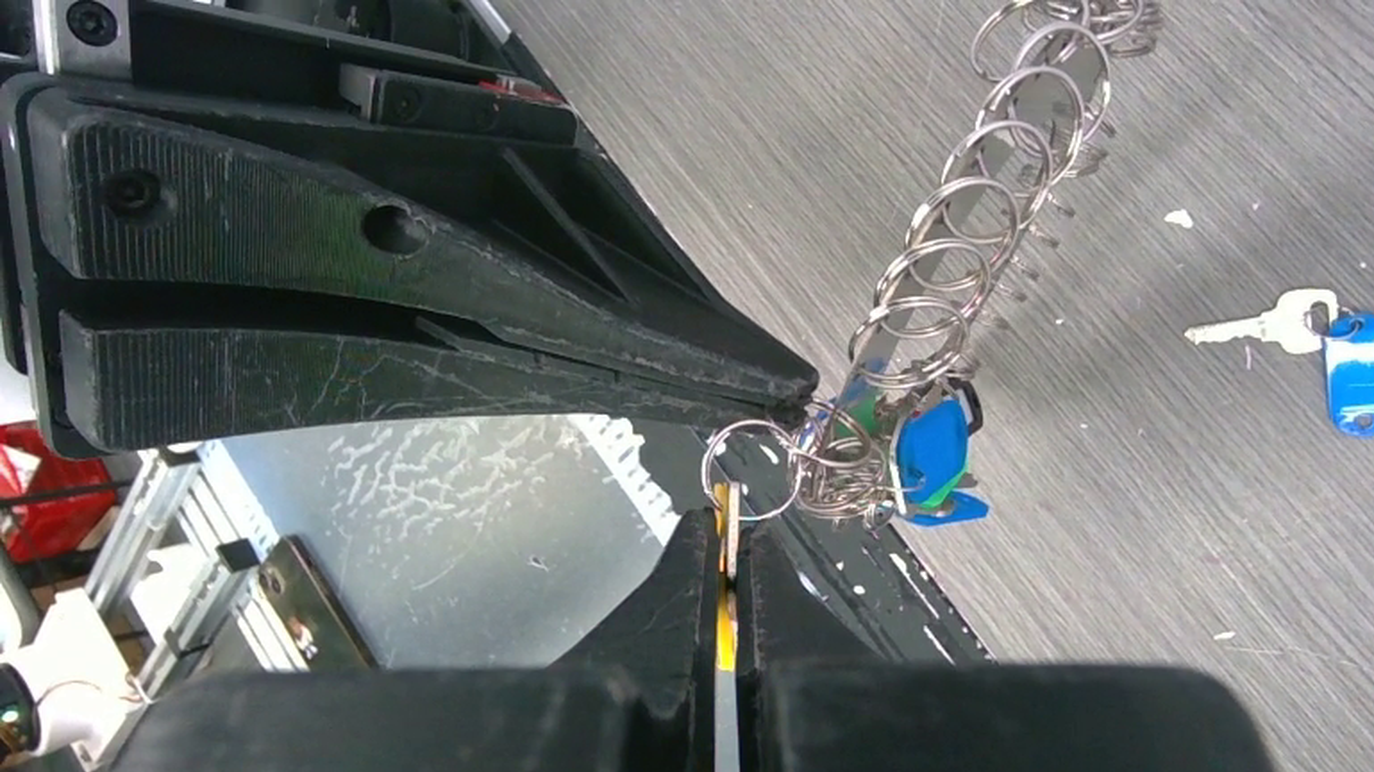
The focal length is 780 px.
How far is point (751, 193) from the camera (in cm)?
41.3
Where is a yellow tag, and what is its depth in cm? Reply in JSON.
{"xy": [728, 549], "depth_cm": 12.1}
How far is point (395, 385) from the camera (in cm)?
13.5
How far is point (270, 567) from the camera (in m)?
0.667
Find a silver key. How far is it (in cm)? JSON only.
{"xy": [1280, 326], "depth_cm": 31.5}
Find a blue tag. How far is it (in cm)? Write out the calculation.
Location: (1360, 338)
Endpoints: (1356, 314), (1367, 437)
Size in pixels = √((1367 - 1356)² + (437 - 314)²) = 123 px
Actual size ≈ 5.0 cm
Depth = focal length × actual size / size in pixels = 780 × 5.0 / 123 = 31.7 cm
